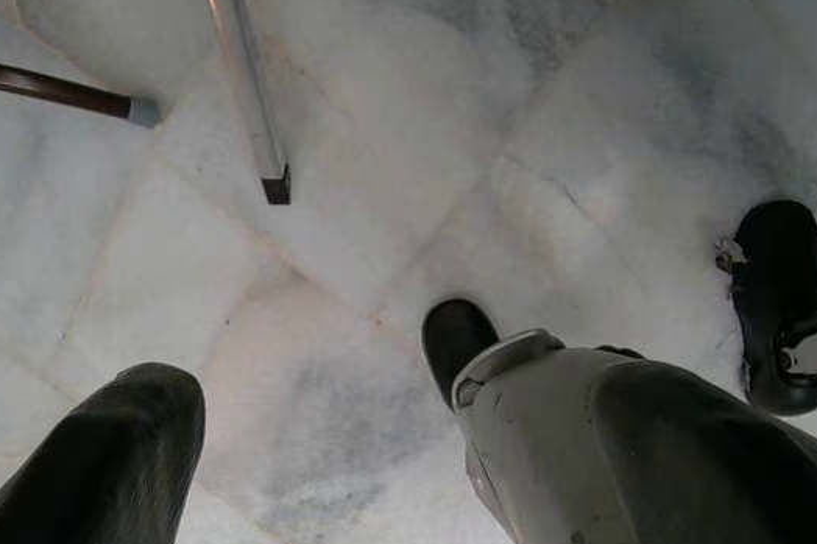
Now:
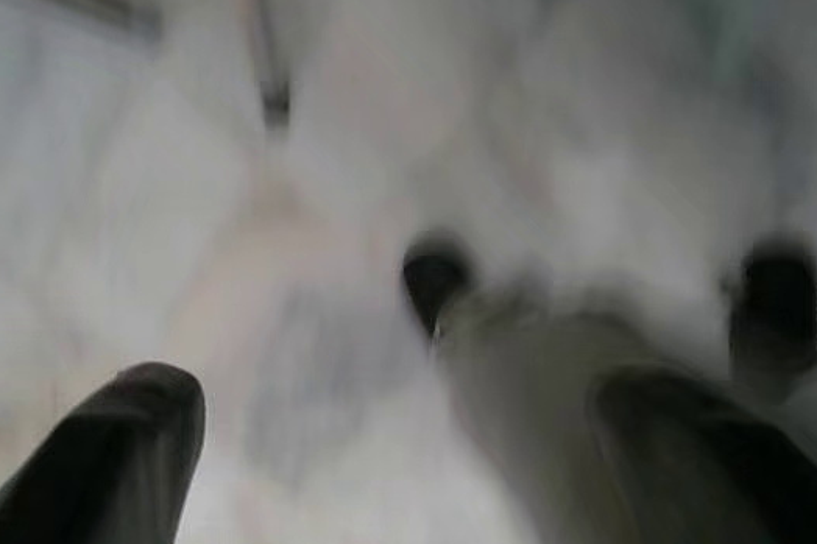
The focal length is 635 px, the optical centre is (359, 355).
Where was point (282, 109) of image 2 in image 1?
[284, 191]
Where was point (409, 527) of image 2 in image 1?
out of view
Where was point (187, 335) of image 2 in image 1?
hidden
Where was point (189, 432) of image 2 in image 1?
on the gripper
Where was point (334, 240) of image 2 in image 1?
[341, 314]
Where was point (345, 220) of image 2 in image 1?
[351, 294]
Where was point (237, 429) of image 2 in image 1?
[255, 499]
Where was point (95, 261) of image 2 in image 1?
[107, 342]
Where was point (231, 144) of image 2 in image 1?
[235, 224]
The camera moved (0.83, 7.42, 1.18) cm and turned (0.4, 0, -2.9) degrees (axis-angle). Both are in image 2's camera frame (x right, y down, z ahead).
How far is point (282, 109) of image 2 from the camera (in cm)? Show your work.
Match in image 1: (284, 191)
Lens distortion: small
Without the rotation = (284, 191) rotated by (-0.4, 0, 2.9) degrees = (292, 192)
Shift in y = 192 - 109 = 83 px
Pixels from centre = 192 - 355 = -163 px
Depth = (focal length * move down - pixels from centre * move ahead) / shift = (635 * 7.42 - (-163) * 1.18) / 83 = (4711.7 - (-192.34)) / 83 = 4904.04 / 83 = 59.1 cm
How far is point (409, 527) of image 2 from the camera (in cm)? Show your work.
Match in image 1: out of view, so can't triangulate
Depth ~ 64.6 cm
